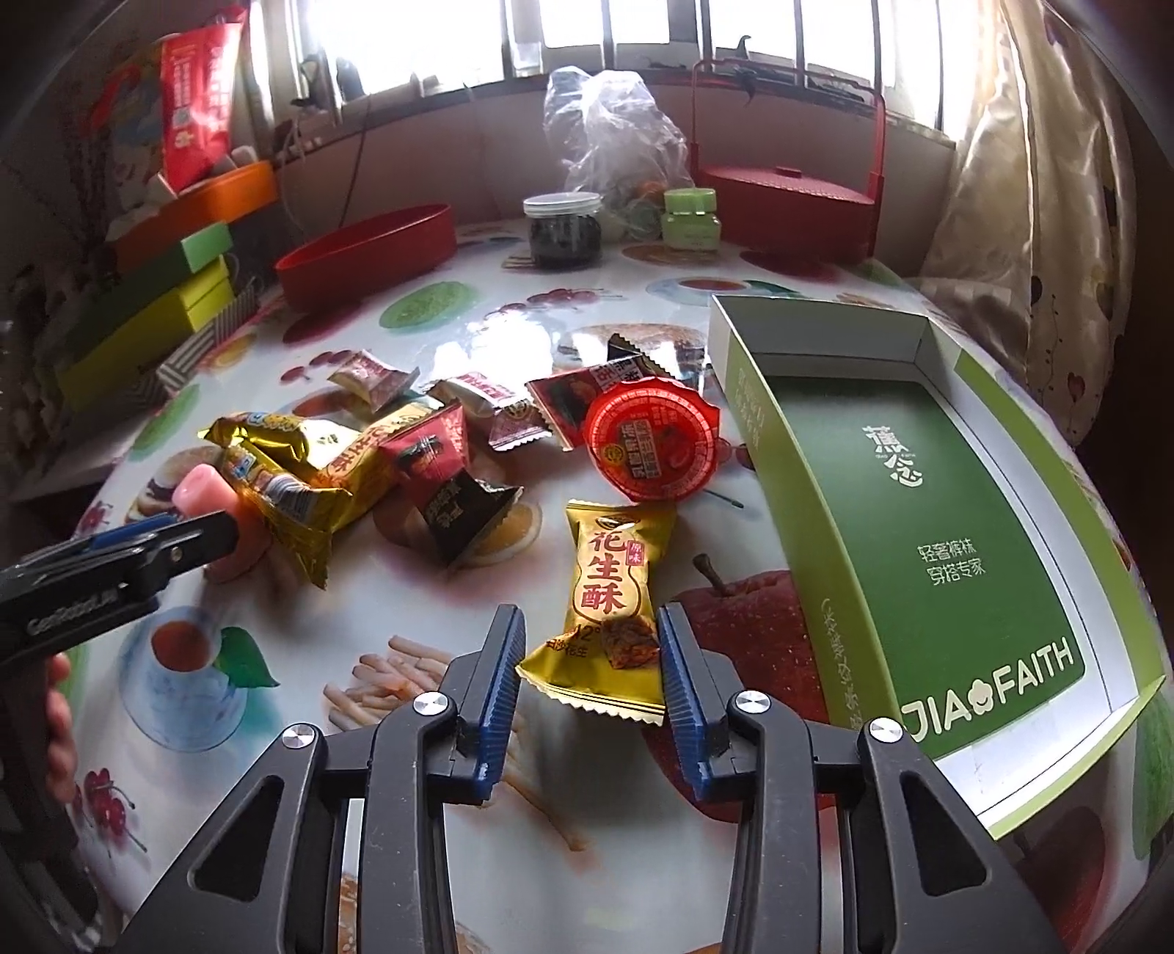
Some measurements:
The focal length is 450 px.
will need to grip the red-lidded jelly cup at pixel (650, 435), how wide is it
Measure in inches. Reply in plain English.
In reality, the red-lidded jelly cup at pixel (650, 435) is 1.8 inches wide.

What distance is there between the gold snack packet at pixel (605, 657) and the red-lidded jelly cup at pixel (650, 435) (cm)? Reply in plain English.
The distance separating the gold snack packet at pixel (605, 657) and the red-lidded jelly cup at pixel (650, 435) is roughly 7.7 centimetres.

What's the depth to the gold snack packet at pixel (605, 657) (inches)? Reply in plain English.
The distance from the camera to the gold snack packet at pixel (605, 657) is 4.3 inches.

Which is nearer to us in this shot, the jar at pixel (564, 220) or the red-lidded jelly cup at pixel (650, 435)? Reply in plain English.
Between the jar at pixel (564, 220) and the red-lidded jelly cup at pixel (650, 435), the one closer to the camera is the red-lidded jelly cup.

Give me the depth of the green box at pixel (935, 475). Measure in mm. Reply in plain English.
From where the picture was taken, the green box at pixel (935, 475) is about 160 millimetres away.

